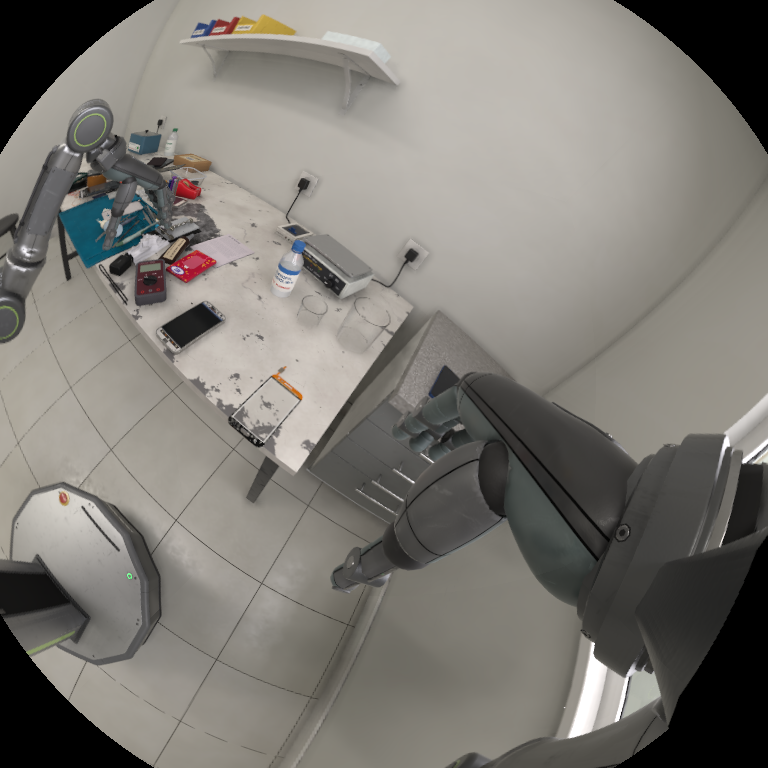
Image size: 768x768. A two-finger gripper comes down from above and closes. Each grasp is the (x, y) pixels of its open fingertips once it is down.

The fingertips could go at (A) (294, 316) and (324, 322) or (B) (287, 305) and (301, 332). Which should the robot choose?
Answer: A

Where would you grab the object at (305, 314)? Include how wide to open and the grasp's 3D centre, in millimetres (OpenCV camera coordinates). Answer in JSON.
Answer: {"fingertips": [[292, 310], [323, 327]], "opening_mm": 82, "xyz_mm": [-175, -149, 590]}

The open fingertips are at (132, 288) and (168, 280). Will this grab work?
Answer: Yes

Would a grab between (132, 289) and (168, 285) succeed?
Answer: Yes

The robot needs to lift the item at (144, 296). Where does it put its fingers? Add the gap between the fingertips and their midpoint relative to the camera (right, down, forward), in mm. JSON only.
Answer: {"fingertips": [[132, 285], [168, 279]], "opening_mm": 90, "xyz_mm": [-508, -221, 401]}

